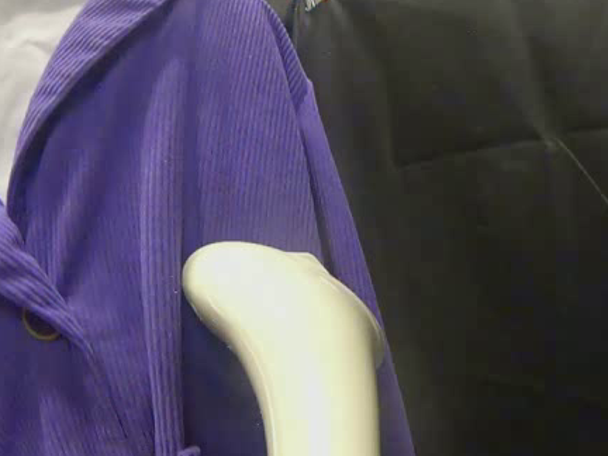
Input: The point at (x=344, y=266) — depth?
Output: Roughly 21.7 cm.
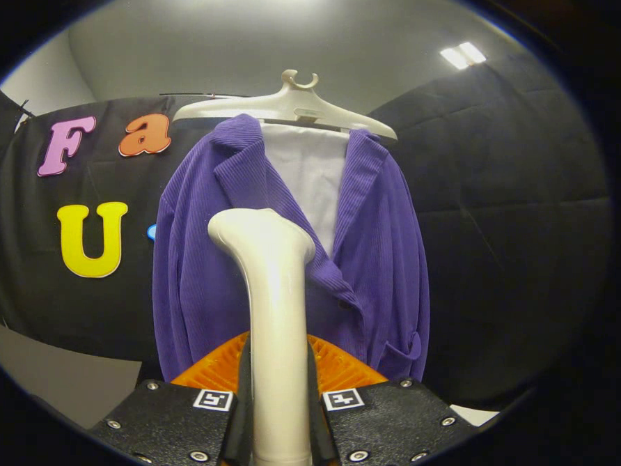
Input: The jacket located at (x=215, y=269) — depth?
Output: Roughly 22.2 cm.
